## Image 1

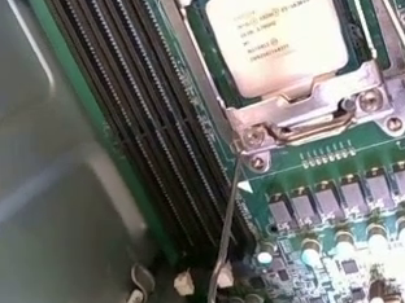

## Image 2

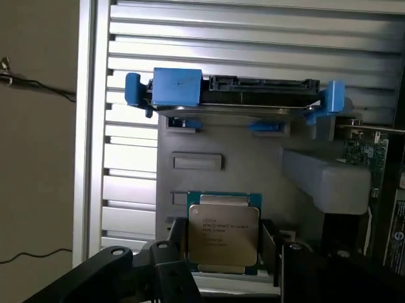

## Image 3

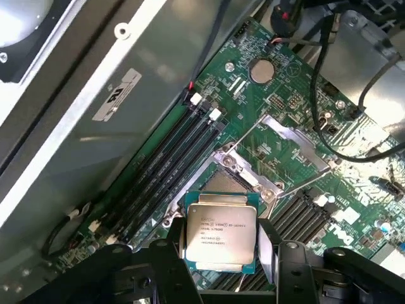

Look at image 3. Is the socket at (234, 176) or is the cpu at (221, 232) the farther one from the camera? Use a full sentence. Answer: Between the socket at (234, 176) and the cpu at (221, 232), the object deeper in the scene is the socket.
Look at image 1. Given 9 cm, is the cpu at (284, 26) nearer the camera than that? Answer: No
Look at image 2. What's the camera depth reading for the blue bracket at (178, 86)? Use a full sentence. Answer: From the look of it, the blue bracket at (178, 86) is 13.3 cm from the camera.
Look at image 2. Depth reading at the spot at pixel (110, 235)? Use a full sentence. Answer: The camera sees the spot at pixel (110, 235) at a depth of 31.3 cm.
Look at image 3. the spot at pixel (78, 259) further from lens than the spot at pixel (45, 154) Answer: Yes
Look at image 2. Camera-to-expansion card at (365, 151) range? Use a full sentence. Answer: The expansion card at (365, 151) lies at roughly 22.2 cm from the camera.
